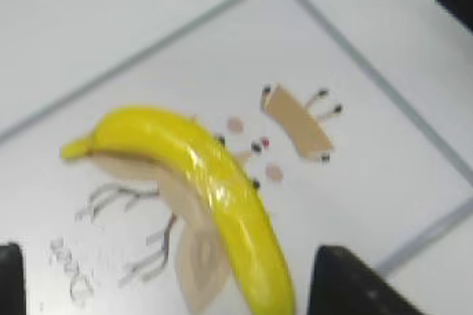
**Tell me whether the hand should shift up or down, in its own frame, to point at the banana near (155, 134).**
Down

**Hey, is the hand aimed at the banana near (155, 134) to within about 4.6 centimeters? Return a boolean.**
False

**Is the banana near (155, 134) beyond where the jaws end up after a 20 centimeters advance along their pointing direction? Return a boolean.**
True

